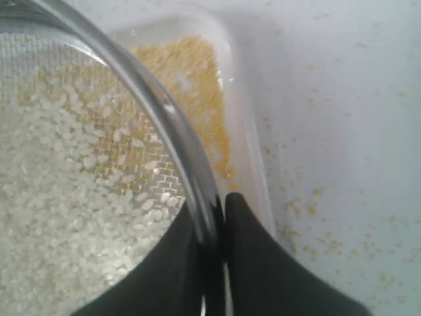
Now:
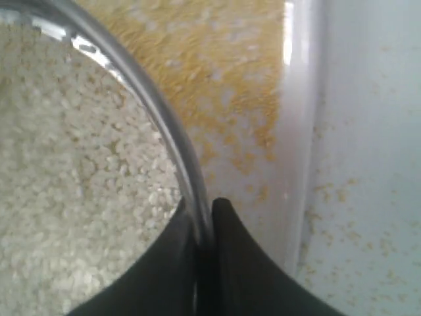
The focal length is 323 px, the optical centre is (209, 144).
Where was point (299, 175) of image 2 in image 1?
[266, 197]
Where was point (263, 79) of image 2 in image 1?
[210, 117]
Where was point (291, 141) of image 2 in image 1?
[250, 167]
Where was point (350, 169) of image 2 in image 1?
[312, 181]
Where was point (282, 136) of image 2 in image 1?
[240, 164]
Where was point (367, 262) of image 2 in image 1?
[355, 269]
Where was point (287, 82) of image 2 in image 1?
[232, 115]
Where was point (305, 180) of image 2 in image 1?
[273, 201]
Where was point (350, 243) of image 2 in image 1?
[332, 253]
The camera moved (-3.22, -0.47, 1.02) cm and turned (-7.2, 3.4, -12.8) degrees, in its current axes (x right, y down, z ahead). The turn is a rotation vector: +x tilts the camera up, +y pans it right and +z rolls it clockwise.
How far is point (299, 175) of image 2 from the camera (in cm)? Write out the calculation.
Match in image 1: (266, 197)
Lens distortion: small
Corrected for the turn = (266, 197) rotated by (7.2, -3.4, 12.8) degrees = (238, 165)
Shift in x = 238 - 299 = -61 px
Pixels from centre = 238 - 209 = 29 px
Depth = (focal length × move right - pixels from centre × move ahead) / shift = (323 × (-3.22) - 29 × 1.02) / (-61) = (-1040.06 - 29.58) / (-61) = -1069.64 / (-61) = 17.5 cm
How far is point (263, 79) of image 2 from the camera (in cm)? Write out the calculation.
Match in image 1: (210, 117)
Lens distortion: small
Corrected for the turn = (210, 117) rotated by (7.2, -3.4, 12.8) degrees = (201, 75)
Shift in x = 201 - 263 = -62 px
Pixels from centre = 201 - 209 = -8 px
Depth = (focal length × move right - pixels from centre × move ahead) / shift = (323 × (-3.22) - (-8) × 1.02) / (-62) = (-1040.06 - (-8.16)) / (-62) = -1031.9 / (-62) = 16.6 cm
